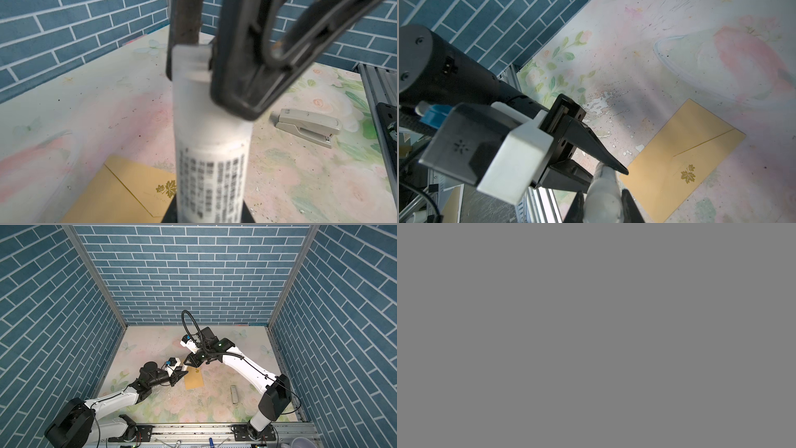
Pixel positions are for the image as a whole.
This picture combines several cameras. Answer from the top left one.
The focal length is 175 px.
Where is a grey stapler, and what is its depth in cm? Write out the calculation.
Pixel: (309, 126)
Opposite edges: (304, 138), (313, 112)
Size in pixels = √((313 - 304)² + (138 - 112)²) = 28 px
Real size ≈ 4.9 cm
Distance = focal length · real size / size in pixels = 175 · 4.9 / 28 = 30.6 cm
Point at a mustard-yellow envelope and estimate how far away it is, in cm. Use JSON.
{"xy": [114, 198], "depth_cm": 24.7}
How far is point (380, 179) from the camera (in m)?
0.286
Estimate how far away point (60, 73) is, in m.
0.489
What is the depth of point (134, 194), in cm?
25.0
